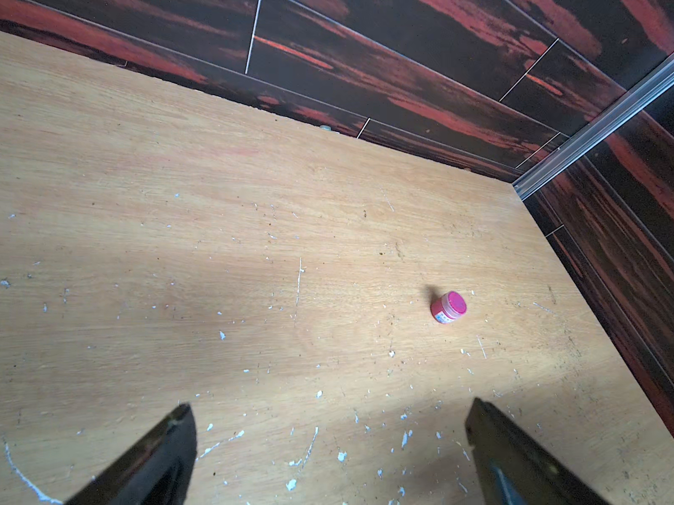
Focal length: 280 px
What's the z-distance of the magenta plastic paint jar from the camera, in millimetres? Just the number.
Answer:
363
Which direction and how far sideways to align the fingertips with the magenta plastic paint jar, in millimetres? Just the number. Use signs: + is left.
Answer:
-155
